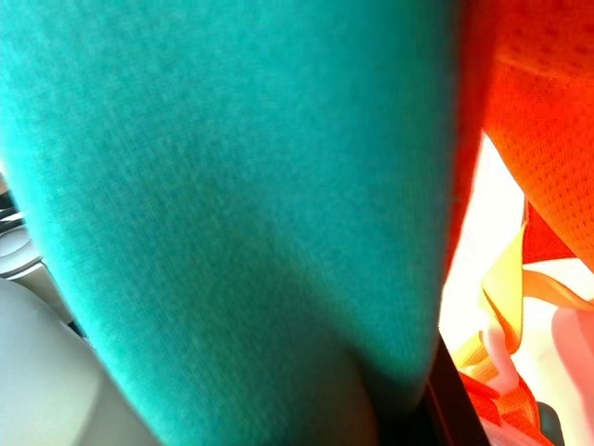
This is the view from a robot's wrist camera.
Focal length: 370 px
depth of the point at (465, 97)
5.5 centimetres
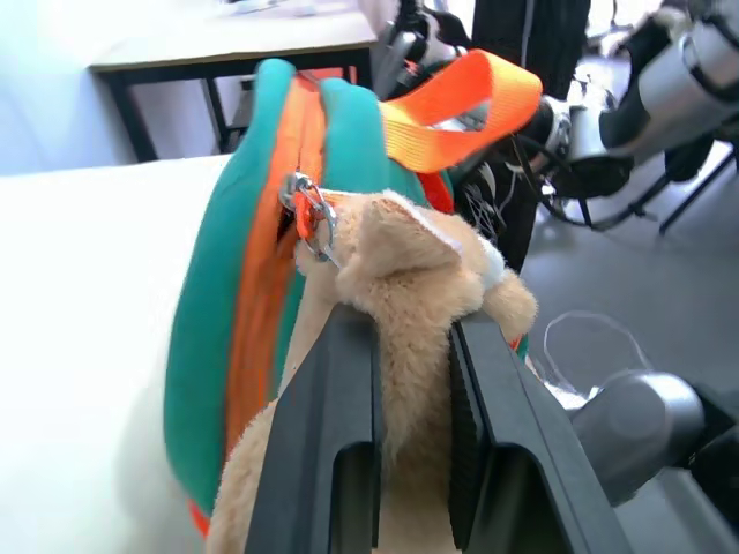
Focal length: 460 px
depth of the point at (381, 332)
7.7 centimetres
